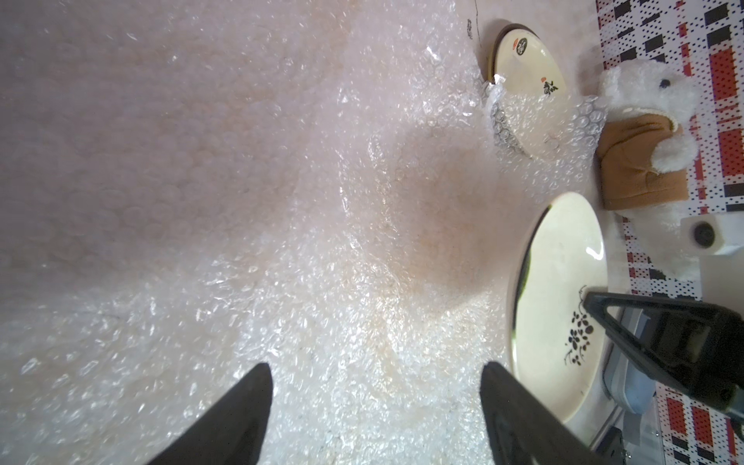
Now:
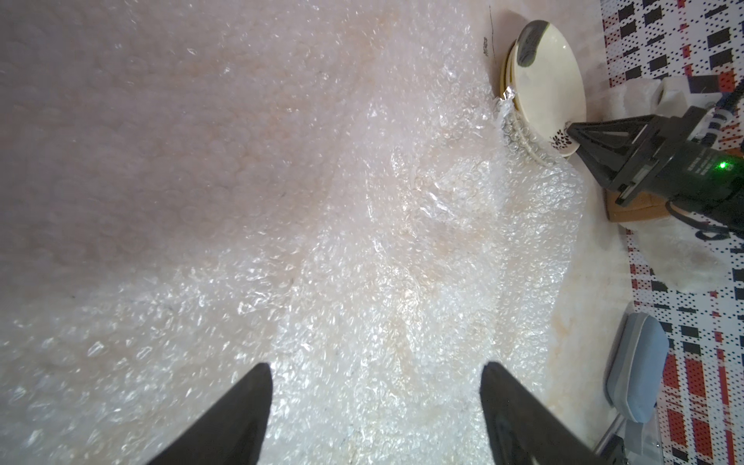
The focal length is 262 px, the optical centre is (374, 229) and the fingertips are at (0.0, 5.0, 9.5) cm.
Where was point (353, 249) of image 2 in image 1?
[325, 246]
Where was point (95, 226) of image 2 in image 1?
[22, 232]
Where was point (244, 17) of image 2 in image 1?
[196, 0]
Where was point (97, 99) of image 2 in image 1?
[21, 91]
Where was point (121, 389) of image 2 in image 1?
[63, 408]
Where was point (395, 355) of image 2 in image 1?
[376, 356]
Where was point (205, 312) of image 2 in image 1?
[159, 321]
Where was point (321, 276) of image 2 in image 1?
[288, 276]
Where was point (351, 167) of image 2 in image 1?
[320, 158]
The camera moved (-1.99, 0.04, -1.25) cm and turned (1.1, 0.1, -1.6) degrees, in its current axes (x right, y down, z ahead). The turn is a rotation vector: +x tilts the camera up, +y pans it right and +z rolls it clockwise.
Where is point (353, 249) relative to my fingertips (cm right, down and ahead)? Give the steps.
In image 1: (325, 246)
Lens distortion: small
Corrected for the turn = (325, 246) rotated by (-1.1, -0.1, 1.6) degrees = (324, 250)
Disparity in x = 324 - 353 = -29 px
Pixels from centre = 324 - 374 = -50 px
Depth = (focal length × move right - pixels from centre × move ahead) / disparity = (262 × (-1.99) - (-50) × (-1.25)) / (-29) = (-521.38 - 62.5) / (-29) = -583.88 / (-29) = 20.1 cm
Right of the camera = (x - centre x) × depth / focal length = (353 - 374) × 20.1 / 262 = -1.6 cm
Down from the camera = (y - centre y) × depth / focal length = (249 - 229) × 20.1 / 262 = 1.5 cm
Offset = (right, down, depth) - fingertips = (-1.6, 1.5, 20.1) - (0.0, 5.0, 9.5) = (-1.6, -3.5, 10.6) cm
Between the fingers? no
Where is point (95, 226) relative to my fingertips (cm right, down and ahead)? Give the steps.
In image 1: (22, 232)
Lens distortion: small
Corrected for the turn = (22, 232) rotated by (-1.1, -0.1, 1.6) degrees = (21, 227)
Disparity in x = 21 - 95 = -74 px
Pixels from centre = 21 - 374 = -353 px
Depth = (focal length × move right - pixels from centre × move ahead) / disparity = (262 × (-1.99) - (-353) × (-1.25)) / (-74) = (-521.38 - 441.25) / (-74) = -962.63 / (-74) = 13.0 cm
Right of the camera ≈ -14.0 cm
Down from the camera ≈ -0.1 cm
Offset = (right, down, depth) - fingertips = (-14.0, -0.1, 13.0) - (0.0, 5.0, 9.5) = (-14.0, -5.1, 3.5) cm
Between the fingers? no
